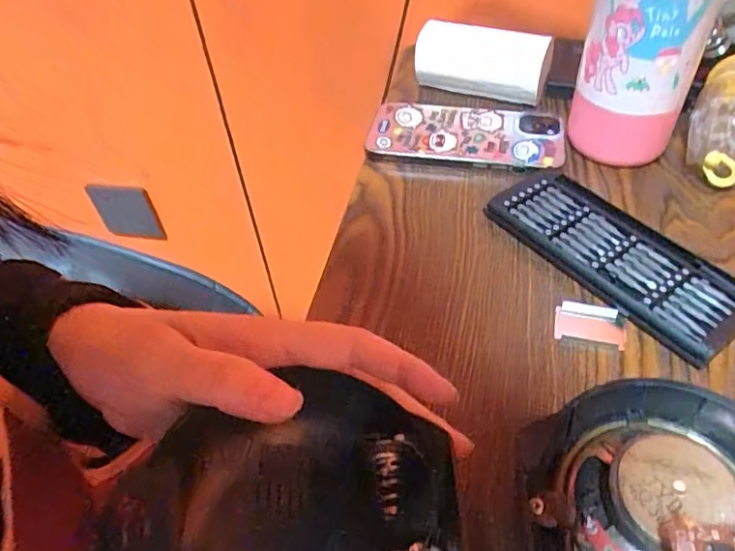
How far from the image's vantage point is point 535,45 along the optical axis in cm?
40.5

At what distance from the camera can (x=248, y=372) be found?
182 mm

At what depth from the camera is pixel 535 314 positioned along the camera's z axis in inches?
11.45

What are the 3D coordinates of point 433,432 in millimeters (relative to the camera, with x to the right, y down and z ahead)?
(25, 58, 198)

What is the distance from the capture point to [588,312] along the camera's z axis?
283 mm

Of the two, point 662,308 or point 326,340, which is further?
point 662,308

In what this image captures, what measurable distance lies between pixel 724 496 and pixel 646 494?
25mm

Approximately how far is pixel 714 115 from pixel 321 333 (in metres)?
0.299

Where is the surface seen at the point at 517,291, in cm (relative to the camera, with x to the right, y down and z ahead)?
(8.8, 0.9, 30.9)

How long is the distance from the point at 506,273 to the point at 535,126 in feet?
0.430

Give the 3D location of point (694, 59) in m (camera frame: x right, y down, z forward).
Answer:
(0.188, -0.124, 0.295)

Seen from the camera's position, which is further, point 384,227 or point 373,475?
point 384,227

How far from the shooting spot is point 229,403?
0.587ft

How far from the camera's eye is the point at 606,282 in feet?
0.928

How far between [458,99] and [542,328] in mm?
245

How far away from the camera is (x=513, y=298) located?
1.011 feet

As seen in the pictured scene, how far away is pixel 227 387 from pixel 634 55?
0.907 feet

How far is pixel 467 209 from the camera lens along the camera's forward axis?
355mm

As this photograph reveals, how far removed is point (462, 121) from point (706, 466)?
0.972ft

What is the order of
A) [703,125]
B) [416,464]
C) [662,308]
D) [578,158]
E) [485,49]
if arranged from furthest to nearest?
[485,49] > [578,158] > [703,125] > [662,308] > [416,464]

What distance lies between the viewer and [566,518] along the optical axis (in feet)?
0.604

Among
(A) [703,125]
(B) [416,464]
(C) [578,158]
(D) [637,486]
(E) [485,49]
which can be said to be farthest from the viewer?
(E) [485,49]

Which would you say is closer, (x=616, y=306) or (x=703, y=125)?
(x=616, y=306)
